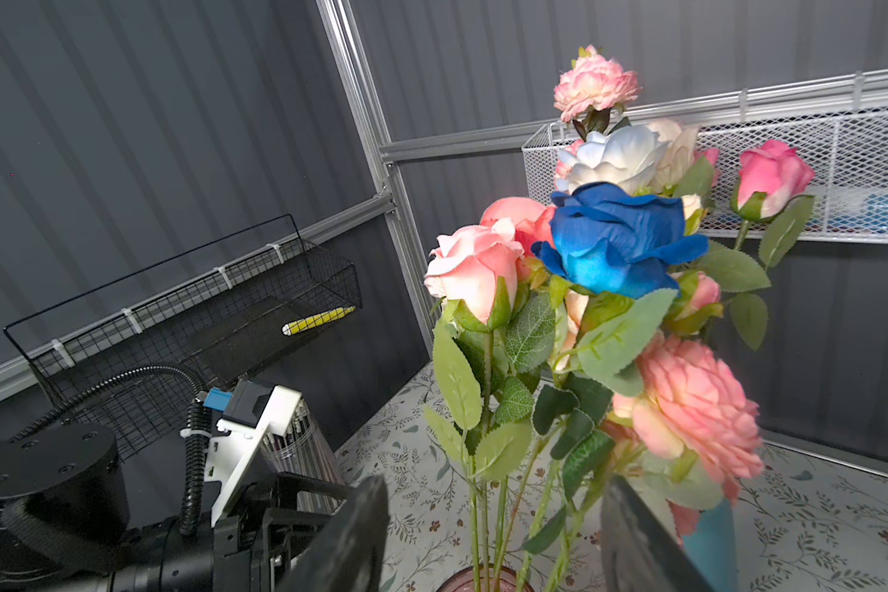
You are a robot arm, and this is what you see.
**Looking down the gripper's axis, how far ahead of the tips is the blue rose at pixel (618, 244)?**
Looks like 9.4 cm.

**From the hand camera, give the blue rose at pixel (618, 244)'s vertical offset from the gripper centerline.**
2.2 cm up in the wrist view.

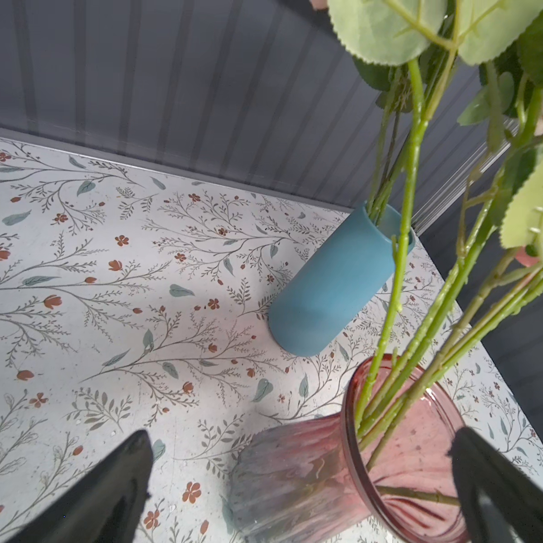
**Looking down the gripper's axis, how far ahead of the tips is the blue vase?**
Looks like 23.7 cm.

